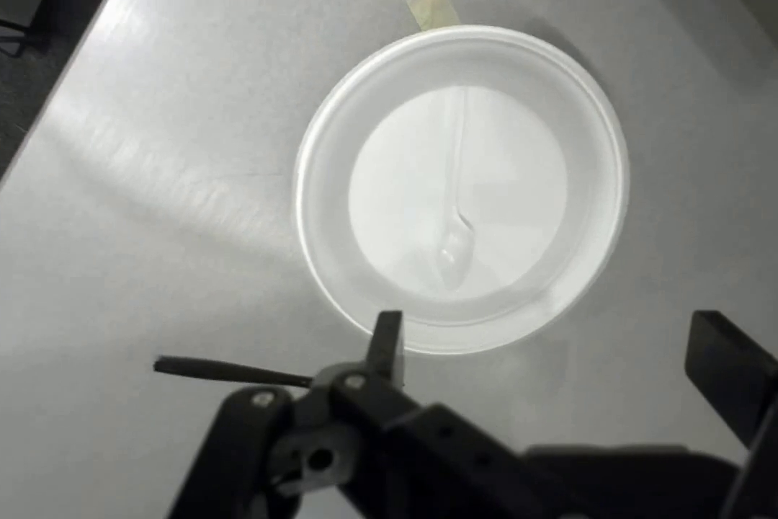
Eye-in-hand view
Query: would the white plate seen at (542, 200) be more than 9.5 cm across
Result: Yes
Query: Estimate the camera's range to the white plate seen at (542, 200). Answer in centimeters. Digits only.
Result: 37.3
